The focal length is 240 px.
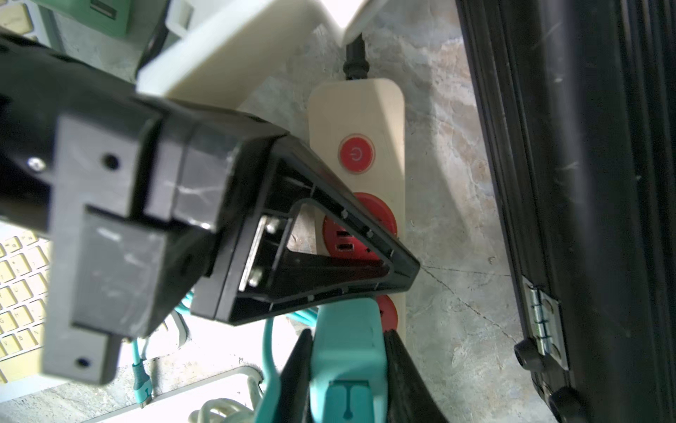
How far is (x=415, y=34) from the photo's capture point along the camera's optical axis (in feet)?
0.418

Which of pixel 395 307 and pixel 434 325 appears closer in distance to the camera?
pixel 395 307

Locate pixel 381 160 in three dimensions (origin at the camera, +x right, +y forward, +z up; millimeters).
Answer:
(18, 112, 21)

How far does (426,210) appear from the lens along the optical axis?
142 millimetres

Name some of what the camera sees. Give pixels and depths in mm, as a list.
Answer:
- teal plug [348, 348]: 77 mm

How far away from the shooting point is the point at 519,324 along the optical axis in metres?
0.148

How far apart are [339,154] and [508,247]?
10.1 centimetres

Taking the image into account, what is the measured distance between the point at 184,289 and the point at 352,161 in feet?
0.263

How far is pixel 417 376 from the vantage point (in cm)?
7.0

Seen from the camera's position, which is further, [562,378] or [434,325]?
[434,325]

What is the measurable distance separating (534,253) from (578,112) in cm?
5.7

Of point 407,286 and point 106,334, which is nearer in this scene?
point 106,334

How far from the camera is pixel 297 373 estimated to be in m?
0.072

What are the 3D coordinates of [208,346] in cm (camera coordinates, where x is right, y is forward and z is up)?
(-9.9, 17.4, -9.4)

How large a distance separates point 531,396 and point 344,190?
0.184m

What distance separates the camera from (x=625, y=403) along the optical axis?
85 mm

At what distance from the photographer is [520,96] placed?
0.287ft

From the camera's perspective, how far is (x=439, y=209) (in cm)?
14.1
